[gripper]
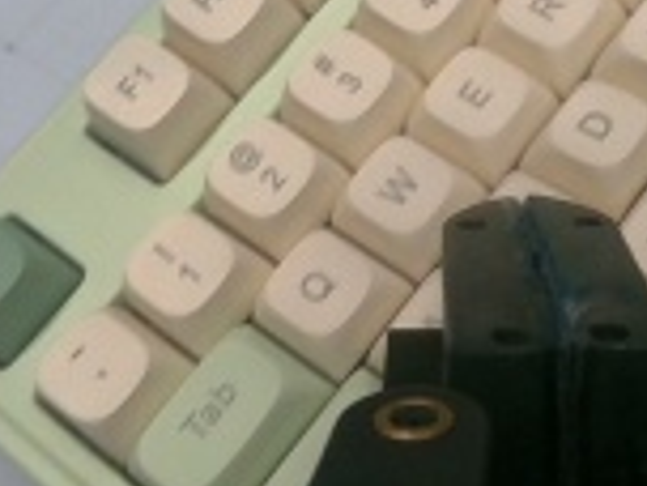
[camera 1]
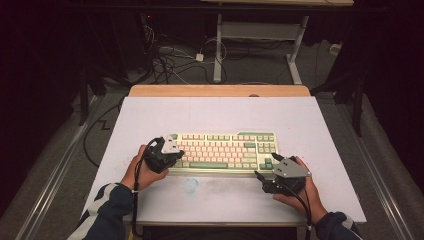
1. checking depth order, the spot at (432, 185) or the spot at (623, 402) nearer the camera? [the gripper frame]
The spot at (623, 402)
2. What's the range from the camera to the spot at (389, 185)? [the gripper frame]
About 16.5 cm
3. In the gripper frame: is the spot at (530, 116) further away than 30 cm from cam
No
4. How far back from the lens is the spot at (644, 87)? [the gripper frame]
About 16.1 cm
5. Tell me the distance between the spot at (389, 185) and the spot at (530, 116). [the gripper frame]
About 2.8 cm
